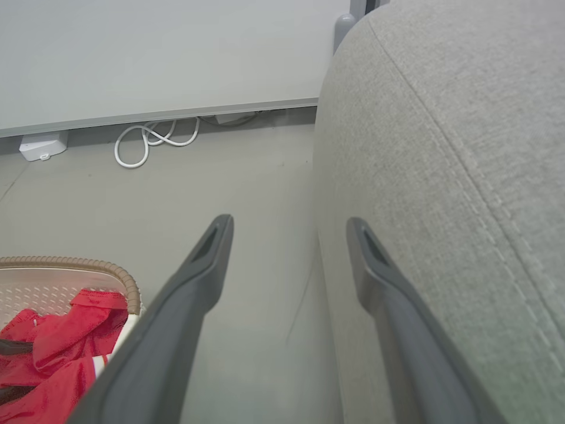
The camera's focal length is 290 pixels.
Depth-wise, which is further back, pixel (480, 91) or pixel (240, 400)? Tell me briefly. That would be pixel (240, 400).
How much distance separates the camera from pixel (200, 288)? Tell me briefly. Around 3 in.
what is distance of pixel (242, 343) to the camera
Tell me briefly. I'd say 16 in.
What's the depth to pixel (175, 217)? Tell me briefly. Estimated at 22 in.
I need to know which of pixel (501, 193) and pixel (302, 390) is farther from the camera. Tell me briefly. It would be pixel (302, 390).
